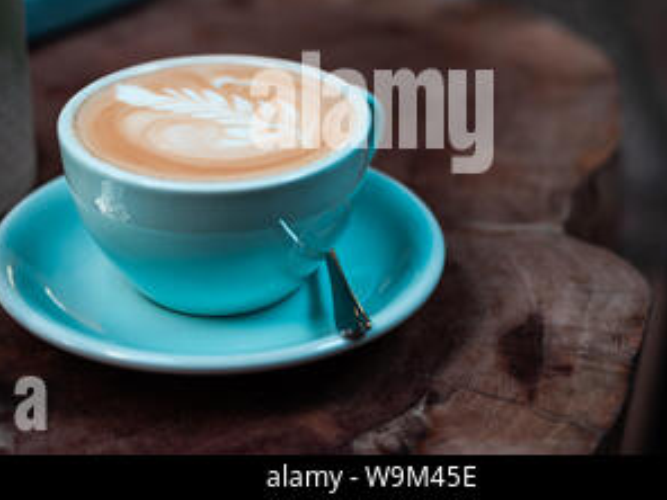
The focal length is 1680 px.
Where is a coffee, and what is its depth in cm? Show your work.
Position in the image: (219, 120)
Edges: (75, 127), (363, 115)
Apparent size = sqrt((363 - 75)^2 + (127 - 115)^2) = 288 px
True size: about 9.9 cm
Distance = focal length * true size / apparent size = 1680 * 9.9 / 288 = 57.8 cm
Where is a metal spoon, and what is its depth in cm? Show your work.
Position in the image: (339, 291)
Edges: (285, 221), (363, 334)
Apparent size = sqrt((363 - 285)^2 + (334 - 221)^2) = 137 px
True size: about 4.5 cm
Distance = focal length * true size / apparent size = 1680 * 4.5 / 137 = 55.2 cm
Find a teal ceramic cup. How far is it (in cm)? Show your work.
Position in the image: (217, 215)
Edges: (82, 221), (348, 206)
Apparent size = sqrt((348 - 82)^2 + (221 - 206)^2) = 266 px
True size: about 8.7 cm
Distance = focal length * true size / apparent size = 1680 * 8.7 / 266 = 54.9 cm
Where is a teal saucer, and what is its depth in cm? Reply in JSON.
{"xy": [185, 343], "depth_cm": 56.7}
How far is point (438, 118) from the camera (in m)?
0.773
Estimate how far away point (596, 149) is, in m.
0.749
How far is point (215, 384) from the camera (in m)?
0.560
